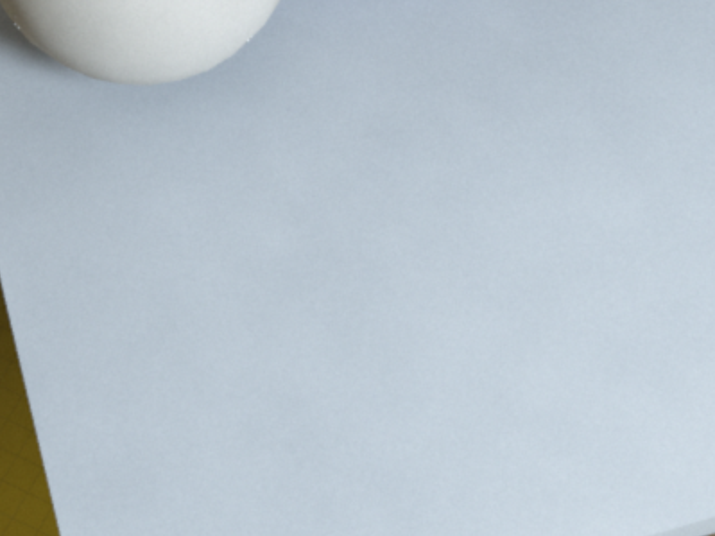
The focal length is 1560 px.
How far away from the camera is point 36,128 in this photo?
0.939 feet

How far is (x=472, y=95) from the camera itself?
0.964ft

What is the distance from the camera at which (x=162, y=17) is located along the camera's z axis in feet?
0.84

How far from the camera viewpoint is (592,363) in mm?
267

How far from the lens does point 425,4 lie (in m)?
0.30

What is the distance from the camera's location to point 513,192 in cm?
28.4

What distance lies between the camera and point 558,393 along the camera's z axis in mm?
264

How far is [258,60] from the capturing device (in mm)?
296
